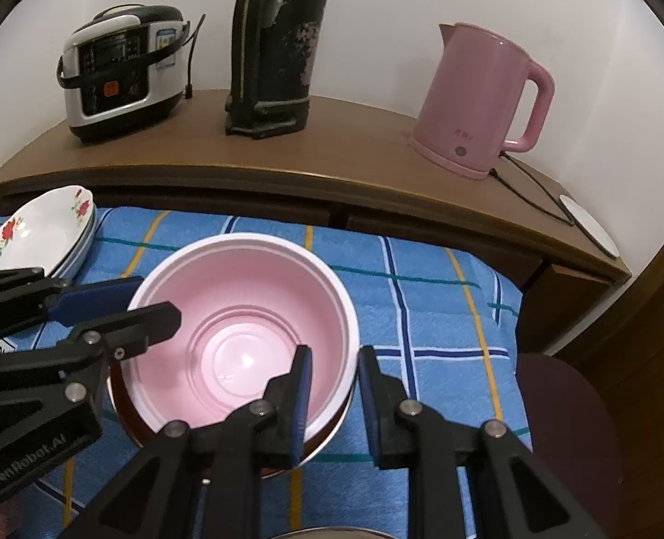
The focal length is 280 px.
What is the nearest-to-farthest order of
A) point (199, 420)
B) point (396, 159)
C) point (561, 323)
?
point (199, 420)
point (396, 159)
point (561, 323)

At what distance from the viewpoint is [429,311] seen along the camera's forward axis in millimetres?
237

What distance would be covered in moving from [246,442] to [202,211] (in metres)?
0.287

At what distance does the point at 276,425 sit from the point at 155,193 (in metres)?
0.311

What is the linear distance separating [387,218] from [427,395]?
201 millimetres

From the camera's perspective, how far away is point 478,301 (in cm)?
25.7

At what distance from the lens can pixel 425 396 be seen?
0.600ft

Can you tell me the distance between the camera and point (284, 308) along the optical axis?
168 mm

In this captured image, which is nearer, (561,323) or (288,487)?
(288,487)

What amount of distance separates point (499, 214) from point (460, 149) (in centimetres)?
10.9

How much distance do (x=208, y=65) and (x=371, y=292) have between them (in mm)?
626

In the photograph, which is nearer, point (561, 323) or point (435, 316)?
point (435, 316)

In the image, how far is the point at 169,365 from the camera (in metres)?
0.131

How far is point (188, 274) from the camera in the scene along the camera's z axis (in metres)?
0.144

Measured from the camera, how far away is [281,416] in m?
0.074

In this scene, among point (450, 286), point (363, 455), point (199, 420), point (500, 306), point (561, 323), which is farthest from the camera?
point (561, 323)

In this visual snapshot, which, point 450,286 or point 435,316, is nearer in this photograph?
point 435,316

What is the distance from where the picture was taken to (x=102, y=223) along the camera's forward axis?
0.232m

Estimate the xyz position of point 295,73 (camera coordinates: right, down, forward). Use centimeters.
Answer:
(-4.4, -24.2, 28.1)

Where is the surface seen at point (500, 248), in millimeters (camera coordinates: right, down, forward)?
(236, -33, 343)

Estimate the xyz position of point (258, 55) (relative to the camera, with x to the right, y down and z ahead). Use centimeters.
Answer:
(-8.1, -24.0, 23.9)

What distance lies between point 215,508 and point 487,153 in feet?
1.508

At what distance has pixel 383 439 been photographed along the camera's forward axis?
0.223 feet
